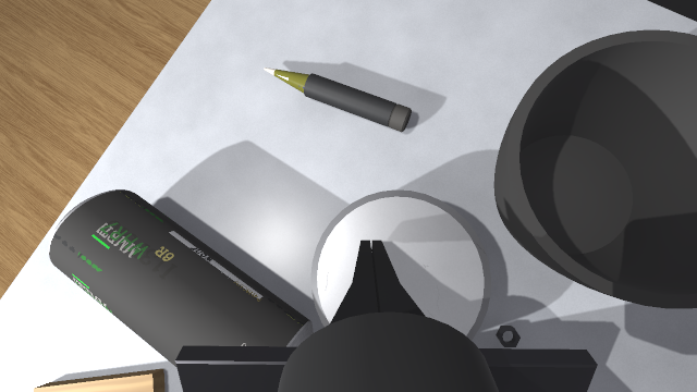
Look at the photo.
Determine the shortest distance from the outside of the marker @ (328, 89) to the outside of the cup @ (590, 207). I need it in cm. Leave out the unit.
5.3
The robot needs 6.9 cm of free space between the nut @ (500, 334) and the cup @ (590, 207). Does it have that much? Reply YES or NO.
NO.
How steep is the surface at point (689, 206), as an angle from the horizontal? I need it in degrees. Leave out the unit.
78
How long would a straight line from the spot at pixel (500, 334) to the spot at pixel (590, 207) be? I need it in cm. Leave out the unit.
8.1
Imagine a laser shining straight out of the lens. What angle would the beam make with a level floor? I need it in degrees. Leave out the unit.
78
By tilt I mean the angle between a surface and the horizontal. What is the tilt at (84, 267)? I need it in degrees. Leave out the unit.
17
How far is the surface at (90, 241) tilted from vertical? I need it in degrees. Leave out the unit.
81
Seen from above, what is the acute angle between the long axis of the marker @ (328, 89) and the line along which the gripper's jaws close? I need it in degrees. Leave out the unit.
23
